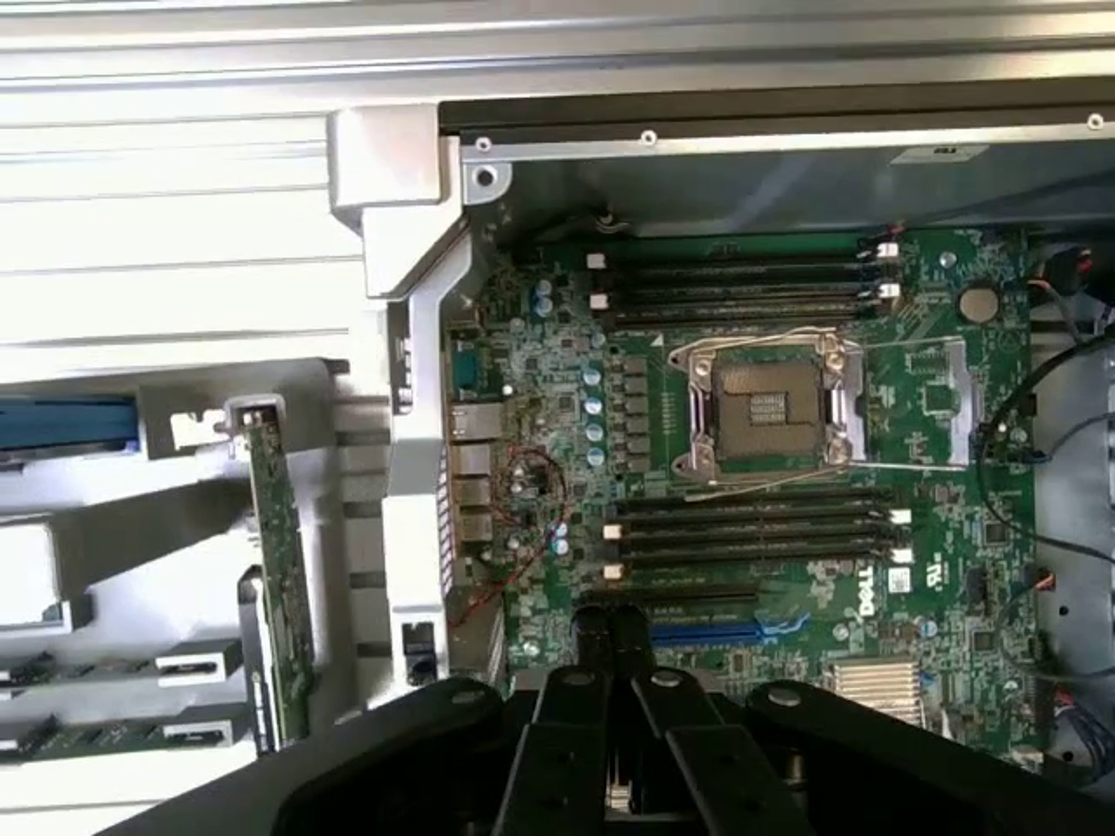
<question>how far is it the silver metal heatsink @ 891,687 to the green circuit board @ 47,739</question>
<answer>About 44.9 cm</answer>
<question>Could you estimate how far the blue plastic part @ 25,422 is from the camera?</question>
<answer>About 26.4 cm</answer>
